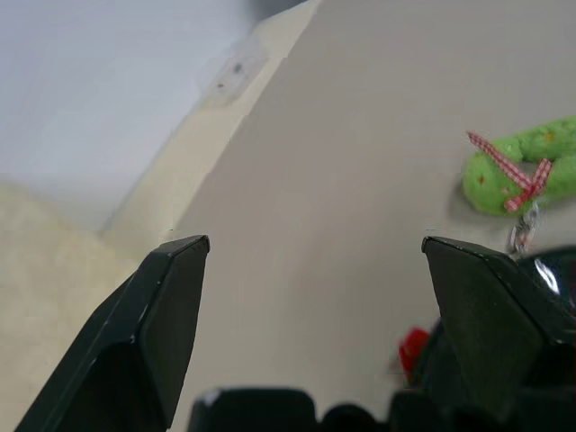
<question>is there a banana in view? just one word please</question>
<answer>no</answer>
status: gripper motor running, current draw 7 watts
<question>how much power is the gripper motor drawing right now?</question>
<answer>7 watts</answer>
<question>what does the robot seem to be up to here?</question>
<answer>it looks like the open gripper is moving in to pick something up off the surface, though it isn't clear which item.</answer>
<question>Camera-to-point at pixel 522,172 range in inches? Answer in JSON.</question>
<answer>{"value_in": 7.5}</answer>
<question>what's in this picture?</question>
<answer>a dark two-fingered gripper is open over a plain grey surface, with a green stuffed item tied with a red checked ribbon and a shiny dark object with a red bit off to the right.</answer>
